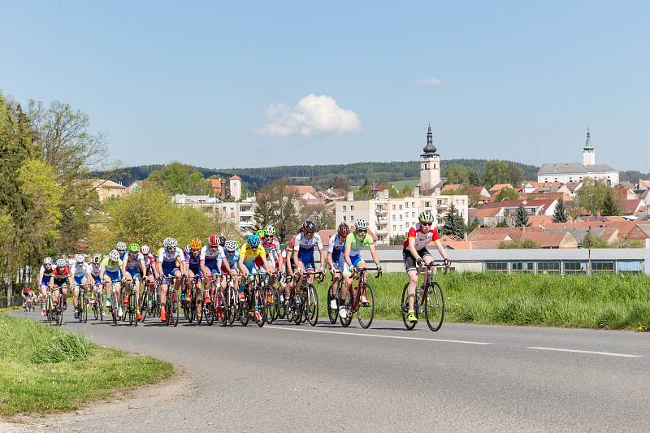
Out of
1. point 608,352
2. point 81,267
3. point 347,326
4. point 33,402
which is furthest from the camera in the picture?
point 81,267

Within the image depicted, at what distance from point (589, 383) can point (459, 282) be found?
24.8 meters

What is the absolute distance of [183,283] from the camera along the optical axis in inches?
914

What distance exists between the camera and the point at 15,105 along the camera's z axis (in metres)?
71.9

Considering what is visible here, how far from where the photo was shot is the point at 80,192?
7738 cm

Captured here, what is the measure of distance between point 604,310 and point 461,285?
15.7m

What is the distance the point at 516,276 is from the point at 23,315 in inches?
796

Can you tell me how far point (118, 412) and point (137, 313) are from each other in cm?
1568

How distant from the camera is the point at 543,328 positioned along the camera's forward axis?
56.4 ft

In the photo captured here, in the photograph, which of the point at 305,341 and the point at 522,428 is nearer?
the point at 522,428

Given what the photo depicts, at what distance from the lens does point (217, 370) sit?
40.8 ft

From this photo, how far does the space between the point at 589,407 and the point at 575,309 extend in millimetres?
10332

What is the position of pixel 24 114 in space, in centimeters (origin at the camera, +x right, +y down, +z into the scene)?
(-2163, -732, 6906)

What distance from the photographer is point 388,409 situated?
865cm

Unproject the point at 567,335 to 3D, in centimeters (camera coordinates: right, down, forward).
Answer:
(379, 186, 1497)

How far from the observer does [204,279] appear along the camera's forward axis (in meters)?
22.1

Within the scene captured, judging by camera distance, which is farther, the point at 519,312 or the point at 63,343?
the point at 519,312

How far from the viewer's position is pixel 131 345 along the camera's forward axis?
1762cm

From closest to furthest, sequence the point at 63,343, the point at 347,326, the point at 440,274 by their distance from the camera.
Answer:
the point at 63,343 < the point at 347,326 < the point at 440,274

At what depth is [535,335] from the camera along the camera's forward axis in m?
15.3

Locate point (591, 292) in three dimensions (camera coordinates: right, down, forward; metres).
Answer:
(7.01, 1.99, 25.25)

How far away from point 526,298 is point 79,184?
6199 centimetres

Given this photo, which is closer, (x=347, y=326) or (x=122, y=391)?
(x=122, y=391)
